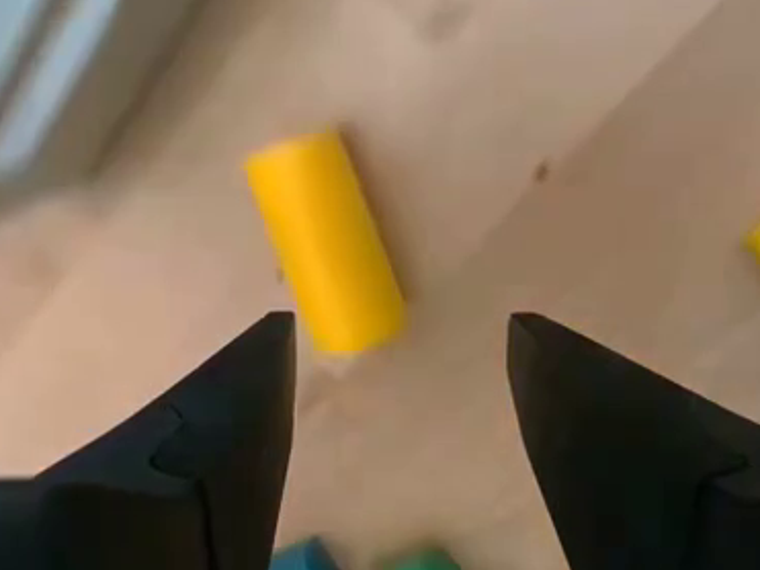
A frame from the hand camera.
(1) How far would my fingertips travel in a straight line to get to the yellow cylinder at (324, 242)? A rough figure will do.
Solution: Roughly 7 cm.
